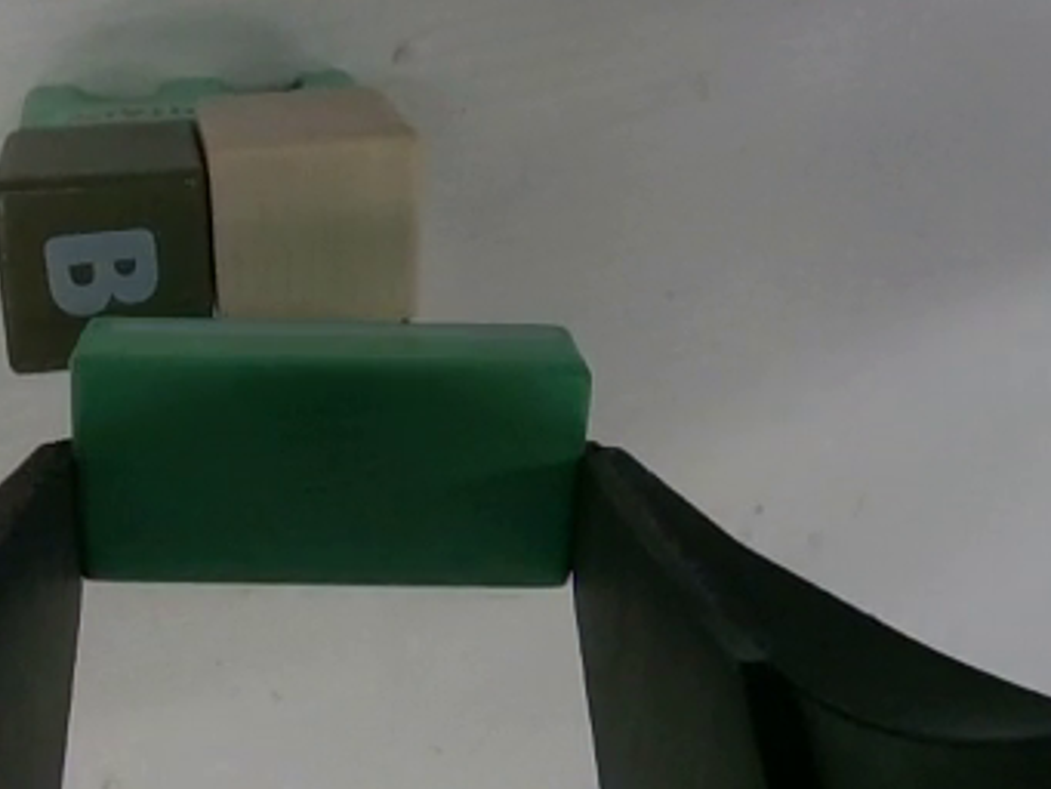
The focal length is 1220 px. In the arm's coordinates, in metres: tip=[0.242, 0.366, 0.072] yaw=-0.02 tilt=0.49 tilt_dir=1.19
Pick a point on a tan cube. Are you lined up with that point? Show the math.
Tan cube: pixel (309, 214)
Spot straight below the gripper: (340, 420)
Error right in the image ≈ 0.001 m
Error up in the image ≈ 0.015 m
Image right, in the arm's axes = (cos(yaw), sin(yaw)) = (cos(-0.02), sin(-0.02)) = (1.000, -0.020)
Image up, in the arm's axes = (-sin(yaw), cos(yaw)) = (0.020, 1.000)
Move = error right × image right + error up × image up = 0.001 × (1.000, -0.020) + 0.015 × (0.020, 1.000) = (0.001, 0.015) m
Target = tip + move = (0.242, 0.366) + (0.001, 0.015) = (0.243, 0.381) m
Distance to move = √(0.001² + 0.015²) = 0.015 m
Lined up (within 0.02 m)? 0.015 < 0.02, so yes
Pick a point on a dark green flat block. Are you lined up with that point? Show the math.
Dark green flat block: pixel (328, 454)
Spot straight below the gripper: (340, 420)
Error right in the image ≈ -0.004 m
Error up in the image ≈ 0.003 m
Image right, in the arm's axes = (cos(yaw), sin(yaw)) = (cos(-0.02), sin(-0.02)) = (1.000, -0.020)
Image up, in the arm's axes = (-sin(yaw), cos(yaw)) = (0.020, 1.000)
Move = error right × image right + error up × image up = -0.004 × (1.000, -0.020) + 0.003 × (0.020, 1.000) = (-0.004, 0.003) m
Target = tip + move = (0.242, 0.366) + (-0.004, 0.003) = (0.238, 0.369) m
Distance to move = √((-0.004)² + 0.003²) = 0.005 m
Lined up (within 0.02 m)? 0.005 < 0.02, so yes
